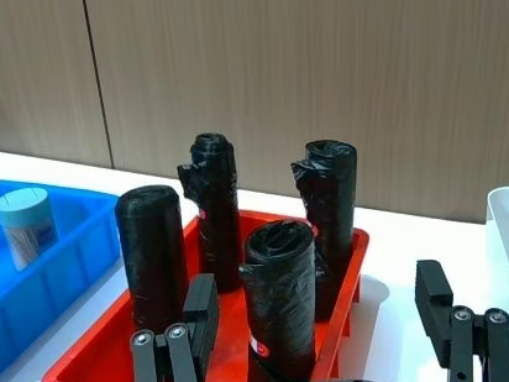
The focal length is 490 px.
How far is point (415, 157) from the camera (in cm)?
60.9
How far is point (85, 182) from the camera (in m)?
0.732
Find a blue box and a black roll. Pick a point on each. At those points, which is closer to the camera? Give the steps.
Blue box: at (12, 305), depth ≈ 40.4 cm
Black roll: at (278, 272), depth ≈ 28.0 cm
Compare the depths: 28.0 < 40.4
Answer: black roll
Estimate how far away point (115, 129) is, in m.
0.740
